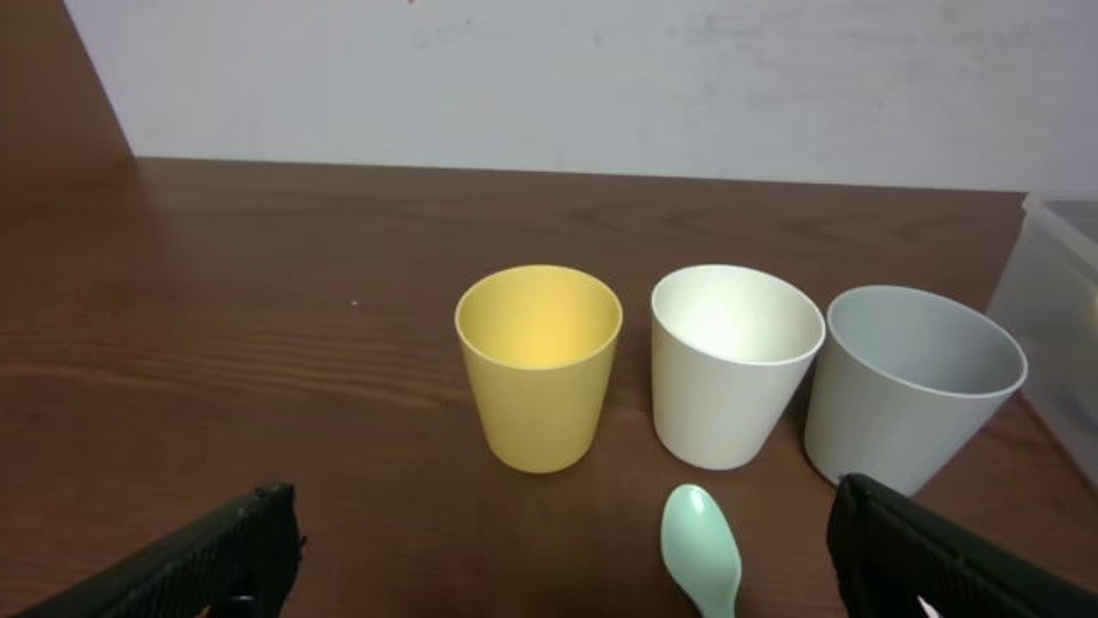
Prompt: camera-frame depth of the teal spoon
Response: 0.239 m

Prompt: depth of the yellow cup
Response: 0.293 m

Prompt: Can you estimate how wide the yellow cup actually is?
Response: 0.066 m

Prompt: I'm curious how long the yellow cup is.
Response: 0.101 m

